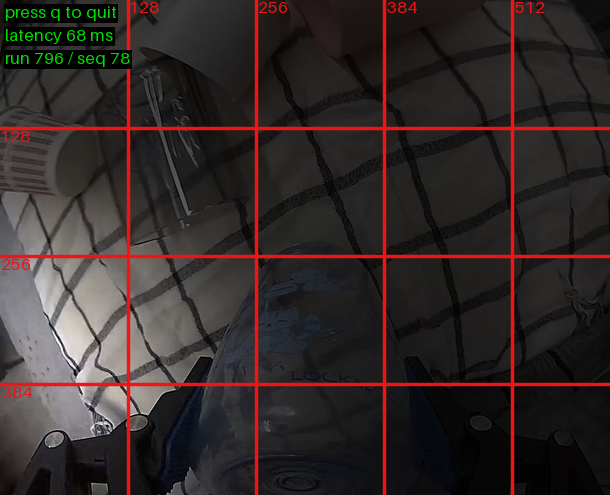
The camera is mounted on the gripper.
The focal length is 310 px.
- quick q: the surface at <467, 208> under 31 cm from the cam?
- yes
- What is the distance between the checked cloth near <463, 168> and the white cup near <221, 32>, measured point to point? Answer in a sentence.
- I'd say 15.5 cm.
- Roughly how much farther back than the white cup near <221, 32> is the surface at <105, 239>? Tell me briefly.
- 8.2 cm behind.
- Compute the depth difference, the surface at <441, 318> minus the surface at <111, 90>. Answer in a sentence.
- That's about 5.4 cm.
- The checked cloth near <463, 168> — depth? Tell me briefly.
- Maybe 17.0 cm.
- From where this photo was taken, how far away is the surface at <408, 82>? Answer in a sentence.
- The surface at <408, 82> sits about 16.5 cm away.
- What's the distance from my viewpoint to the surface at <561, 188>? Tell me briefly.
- Roughly 16.1 cm from the viewpoint.
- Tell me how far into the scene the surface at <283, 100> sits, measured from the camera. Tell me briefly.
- 17.3 cm, roughly.
